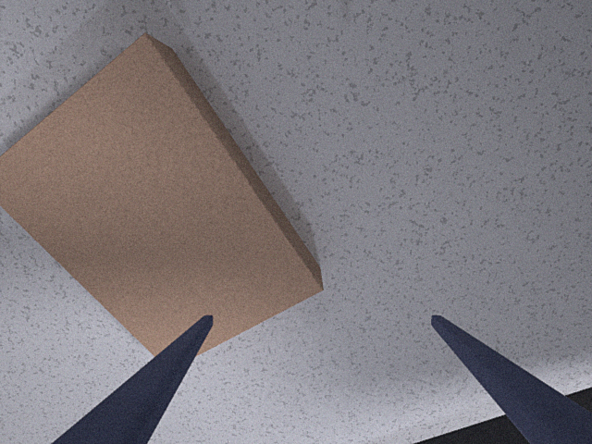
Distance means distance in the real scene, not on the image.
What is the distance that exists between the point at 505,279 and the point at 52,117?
1.301ft

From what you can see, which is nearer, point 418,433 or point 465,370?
point 465,370

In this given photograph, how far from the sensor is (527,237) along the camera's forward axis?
24.9 centimetres

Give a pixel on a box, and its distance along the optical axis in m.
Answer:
(155, 205), 0.203 m

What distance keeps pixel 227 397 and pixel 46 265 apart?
9.37 inches

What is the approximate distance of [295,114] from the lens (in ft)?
0.712

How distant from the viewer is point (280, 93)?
0.212 m

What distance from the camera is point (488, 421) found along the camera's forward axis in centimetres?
43.1

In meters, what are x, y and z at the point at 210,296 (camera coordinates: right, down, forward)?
(-0.072, 0.063, 0.229)

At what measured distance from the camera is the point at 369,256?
25.8cm

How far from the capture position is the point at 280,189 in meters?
0.238

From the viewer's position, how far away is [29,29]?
200mm

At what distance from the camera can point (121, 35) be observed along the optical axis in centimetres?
20.1

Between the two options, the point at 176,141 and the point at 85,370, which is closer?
the point at 176,141

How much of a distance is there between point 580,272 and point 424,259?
15.1 centimetres

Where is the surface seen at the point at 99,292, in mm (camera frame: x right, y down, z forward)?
(-165, 60, 230)

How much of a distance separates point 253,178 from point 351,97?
0.098m

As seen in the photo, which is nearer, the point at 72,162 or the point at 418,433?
the point at 72,162
